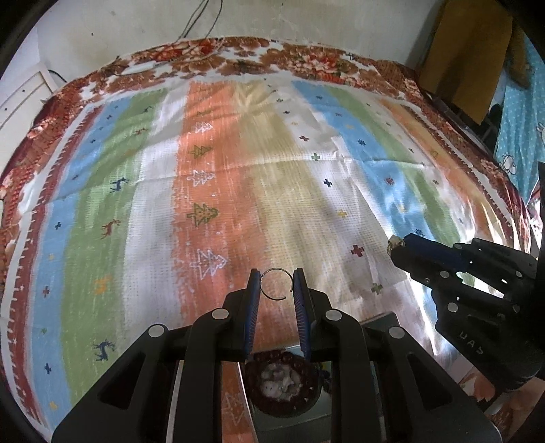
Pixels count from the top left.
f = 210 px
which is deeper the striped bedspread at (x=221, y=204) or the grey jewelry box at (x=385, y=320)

The striped bedspread, I'd say.

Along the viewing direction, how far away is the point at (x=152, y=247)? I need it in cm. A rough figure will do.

Depth: 22 centimeters.

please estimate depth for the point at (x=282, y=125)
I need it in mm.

390 millimeters.

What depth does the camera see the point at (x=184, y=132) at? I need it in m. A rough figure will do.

Roughly 0.34 meters.

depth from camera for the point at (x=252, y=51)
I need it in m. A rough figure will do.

It's about 0.62 meters away.

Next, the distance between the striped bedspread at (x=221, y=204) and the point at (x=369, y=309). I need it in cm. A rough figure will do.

They're about 23 centimeters apart.

